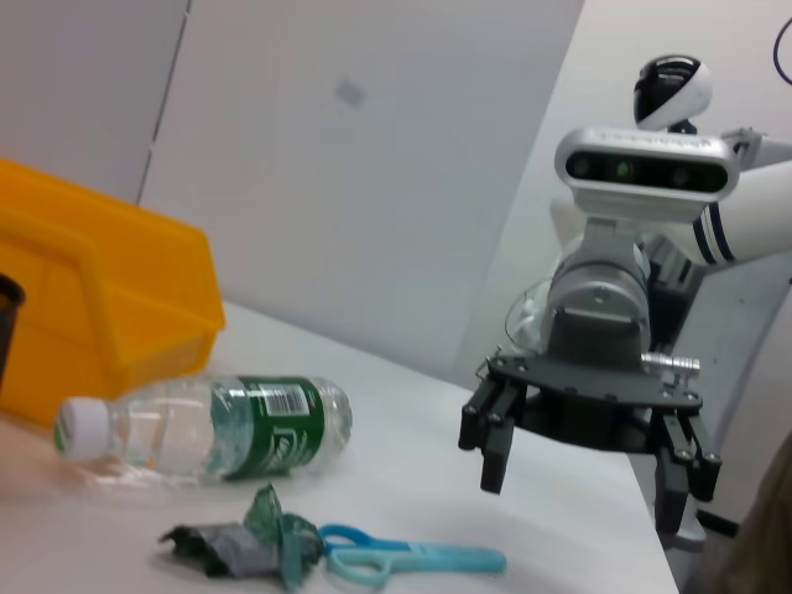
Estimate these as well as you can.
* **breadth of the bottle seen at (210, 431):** 0.06 m
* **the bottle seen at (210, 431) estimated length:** 0.18 m
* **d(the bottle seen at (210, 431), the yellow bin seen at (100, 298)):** 0.09 m
